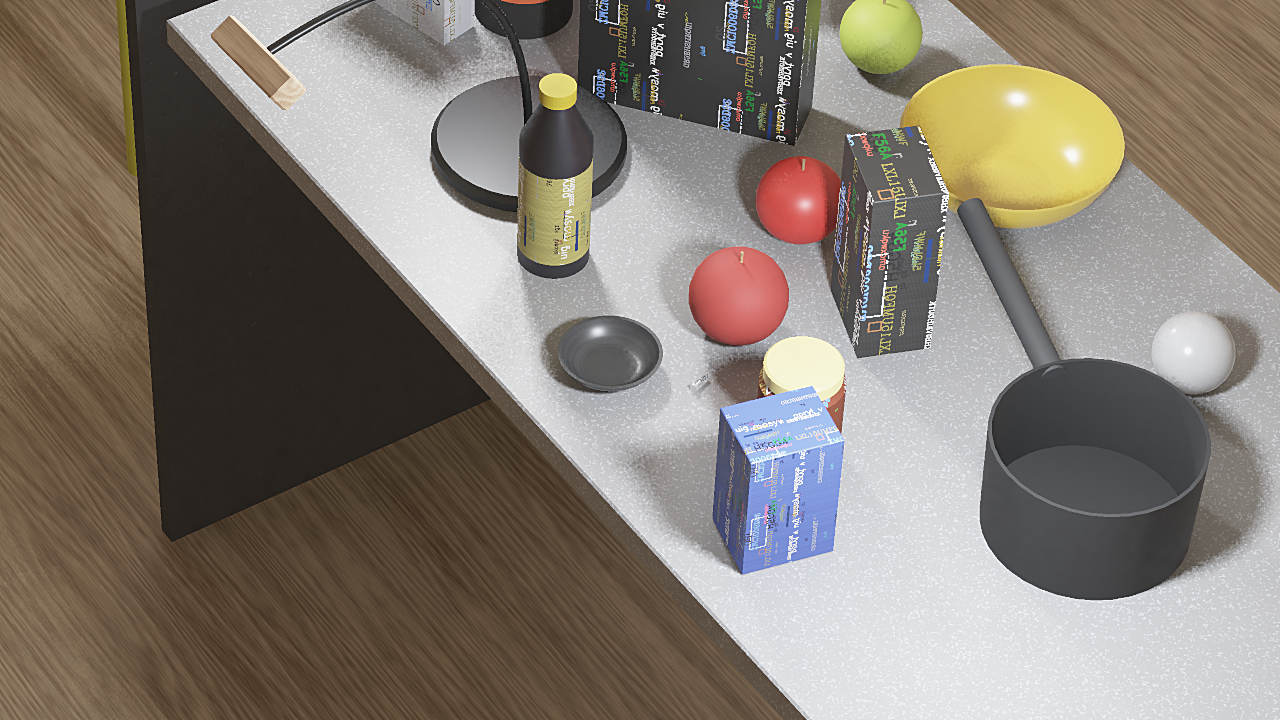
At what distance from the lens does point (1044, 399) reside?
3084 mm

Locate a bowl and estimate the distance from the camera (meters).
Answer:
(1018, 141), 3.383 meters

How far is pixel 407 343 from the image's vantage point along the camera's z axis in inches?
157.53

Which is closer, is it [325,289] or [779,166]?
[779,166]

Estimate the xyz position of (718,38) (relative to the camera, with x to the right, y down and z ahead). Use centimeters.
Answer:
(6.6, -27.0, 332.3)

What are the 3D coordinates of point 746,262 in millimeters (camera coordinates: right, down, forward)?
(85, -78, 3162)

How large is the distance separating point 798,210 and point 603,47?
0.25 meters

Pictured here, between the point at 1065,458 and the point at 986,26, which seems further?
the point at 986,26

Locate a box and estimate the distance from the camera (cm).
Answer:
[777,479], 295.8 cm

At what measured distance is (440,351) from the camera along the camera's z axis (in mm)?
4040

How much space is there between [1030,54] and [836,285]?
4.617ft

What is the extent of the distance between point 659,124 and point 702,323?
28.3 centimetres

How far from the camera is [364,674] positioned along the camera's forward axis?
3.86m

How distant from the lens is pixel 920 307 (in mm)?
3170

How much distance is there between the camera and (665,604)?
3.94 m

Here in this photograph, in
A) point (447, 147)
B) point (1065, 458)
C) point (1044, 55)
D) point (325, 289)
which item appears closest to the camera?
point (1065, 458)

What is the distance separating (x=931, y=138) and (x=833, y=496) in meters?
0.48

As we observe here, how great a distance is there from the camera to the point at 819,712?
2.92 metres

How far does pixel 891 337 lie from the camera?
318.6 centimetres
